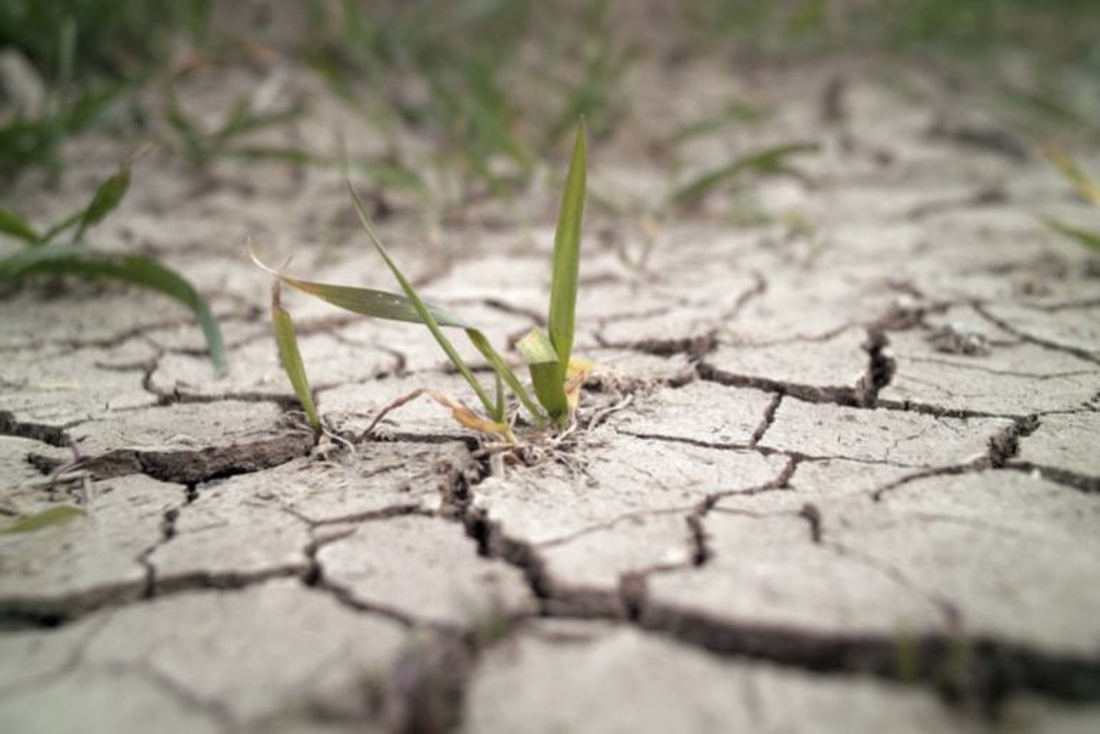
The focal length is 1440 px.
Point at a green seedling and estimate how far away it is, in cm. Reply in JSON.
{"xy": [533, 346], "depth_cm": 37.4}
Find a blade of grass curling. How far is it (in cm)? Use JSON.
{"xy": [406, 314], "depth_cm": 37.3}
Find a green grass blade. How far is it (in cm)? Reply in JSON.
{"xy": [567, 256], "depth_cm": 37.5}
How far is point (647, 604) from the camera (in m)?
0.312
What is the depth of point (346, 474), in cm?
37.3
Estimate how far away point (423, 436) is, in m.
0.393
